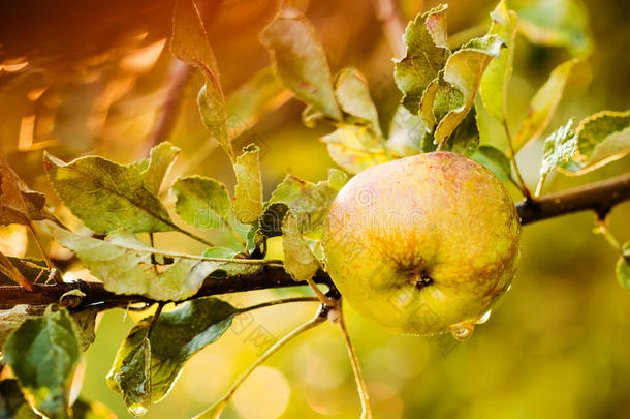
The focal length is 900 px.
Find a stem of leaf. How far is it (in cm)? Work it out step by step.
Pixel: (514, 161)
Edges: (503, 117), (528, 200)
Size in pixels = √((528 − 503)² + (200 − 117)²) = 87 px
True size ≈ 3.4 cm
Depth = focal length × true size ÷ size in pixels = 900 × 3.4 ÷ 87 = 35.2 cm
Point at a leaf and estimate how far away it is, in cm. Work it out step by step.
Pixel: (139, 266)
Edges: (42, 225), (255, 270)
Size in pixels = √((255 − 42)² + (270 − 225)²) = 218 px
True size ≈ 7.0 cm
Depth = focal length × true size ÷ size in pixels = 900 × 7.0 ÷ 218 = 28.9 cm
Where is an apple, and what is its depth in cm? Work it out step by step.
Pixel: (423, 243)
Edges: (324, 251), (518, 235)
Size in pixels = √((518 − 324)² + (251 − 235)²) = 195 px
True size ≈ 6.5 cm
Depth = focal length × true size ÷ size in pixels = 900 × 6.5 ÷ 195 = 30.0 cm
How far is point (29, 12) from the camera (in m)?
0.333
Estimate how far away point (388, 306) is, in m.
0.306
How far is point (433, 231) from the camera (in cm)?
29.6
